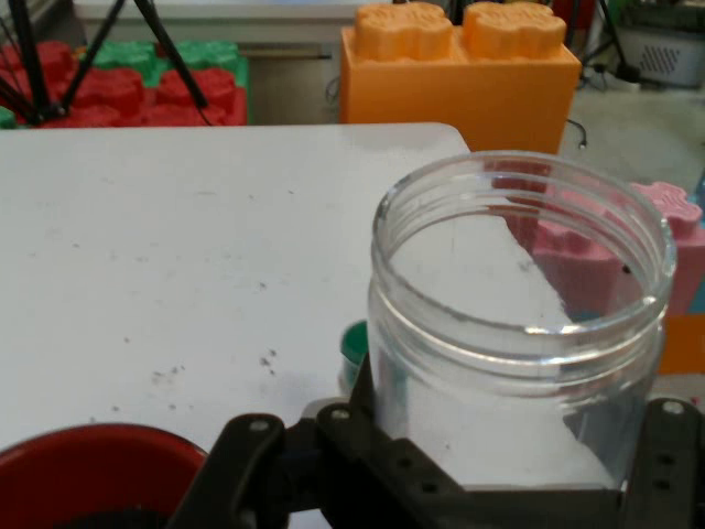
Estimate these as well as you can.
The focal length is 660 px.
the spot at pixel 447,125-the spot at pixel 359,181 closer to camera = The spot at pixel 359,181.
the spot at pixel 26,65-the spot at pixel 647,119 closer to camera = The spot at pixel 26,65.
the spot at pixel 104,175-the spot at pixel 354,71 closer to camera = The spot at pixel 104,175.
measured depth of the spot at pixel 320,114 = 2.212 m.
